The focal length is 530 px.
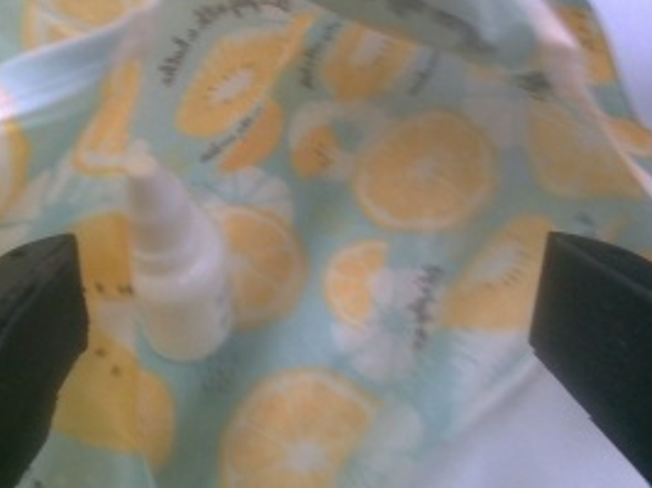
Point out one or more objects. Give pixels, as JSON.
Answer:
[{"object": "fabric", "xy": [423, 164]}, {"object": "small white bottle", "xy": [181, 264]}]

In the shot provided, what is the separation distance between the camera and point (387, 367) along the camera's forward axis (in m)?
0.174

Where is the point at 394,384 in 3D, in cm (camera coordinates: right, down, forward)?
(2.1, 4.4, 17.2)

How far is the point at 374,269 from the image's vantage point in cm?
18.9

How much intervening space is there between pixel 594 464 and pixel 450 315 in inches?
2.36

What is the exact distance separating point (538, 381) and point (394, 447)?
0.171ft

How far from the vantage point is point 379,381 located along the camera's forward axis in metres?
0.172

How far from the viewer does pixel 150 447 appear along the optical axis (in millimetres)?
153

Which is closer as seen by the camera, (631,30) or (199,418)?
(199,418)

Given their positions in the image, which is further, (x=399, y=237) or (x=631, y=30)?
(x=631, y=30)

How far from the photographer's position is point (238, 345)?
0.171 m

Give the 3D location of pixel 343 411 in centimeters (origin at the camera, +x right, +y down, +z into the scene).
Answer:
(0.5, 5.1, 16.6)

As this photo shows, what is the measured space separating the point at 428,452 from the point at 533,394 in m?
0.040

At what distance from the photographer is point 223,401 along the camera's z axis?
0.164 metres

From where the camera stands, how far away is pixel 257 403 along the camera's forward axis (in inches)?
6.47

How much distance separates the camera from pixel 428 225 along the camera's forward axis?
0.643 feet

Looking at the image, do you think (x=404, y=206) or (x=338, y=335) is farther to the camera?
(x=404, y=206)
